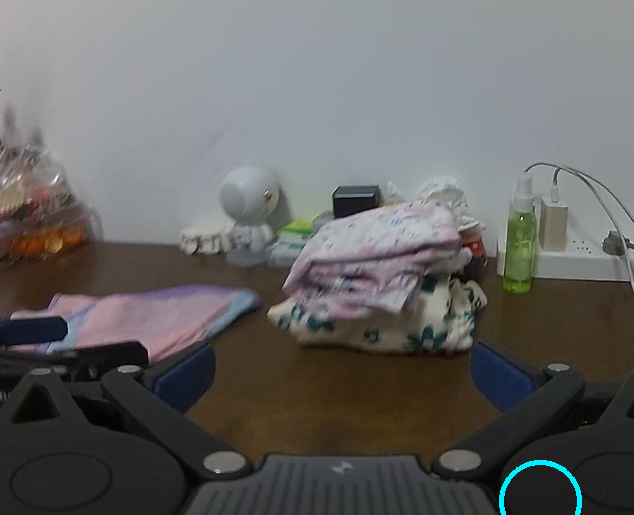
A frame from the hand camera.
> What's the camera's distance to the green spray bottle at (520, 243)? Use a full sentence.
From the viewpoint of this photo, the green spray bottle at (520, 243) is 0.39 metres away.
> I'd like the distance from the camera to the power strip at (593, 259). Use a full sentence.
Relative to the camera, the power strip at (593, 259) sits at a depth of 0.39 metres.
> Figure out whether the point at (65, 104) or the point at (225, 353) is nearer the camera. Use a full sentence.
Of the point at (225, 353) and the point at (65, 104), the shallower in depth is the point at (225, 353).
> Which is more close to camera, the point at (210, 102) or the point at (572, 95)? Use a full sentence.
Comparing the point at (210, 102) and the point at (572, 95), the smaller distance from the camera belongs to the point at (572, 95).
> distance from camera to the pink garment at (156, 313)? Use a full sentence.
In camera coordinates, the pink garment at (156, 313) has a depth of 0.40 metres.
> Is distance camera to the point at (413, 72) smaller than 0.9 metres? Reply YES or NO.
YES
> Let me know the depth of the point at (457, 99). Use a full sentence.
From the viewpoint of this photo, the point at (457, 99) is 0.44 metres away.
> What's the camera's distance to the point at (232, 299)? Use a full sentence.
The z-distance from the camera to the point at (232, 299) is 0.42 metres.
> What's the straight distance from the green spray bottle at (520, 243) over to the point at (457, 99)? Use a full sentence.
Measured in 3D, the distance from the green spray bottle at (520, 243) to the point at (457, 99) is 0.19 metres.
